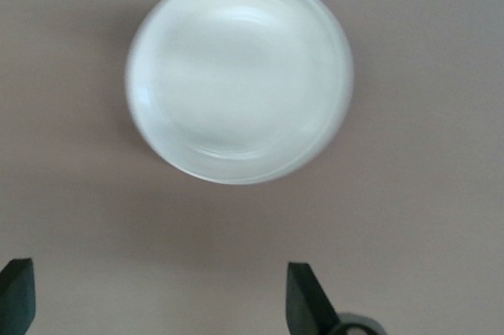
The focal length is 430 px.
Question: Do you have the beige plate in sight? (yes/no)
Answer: Yes

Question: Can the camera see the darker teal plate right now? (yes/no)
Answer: No

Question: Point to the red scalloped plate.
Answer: Not in frame

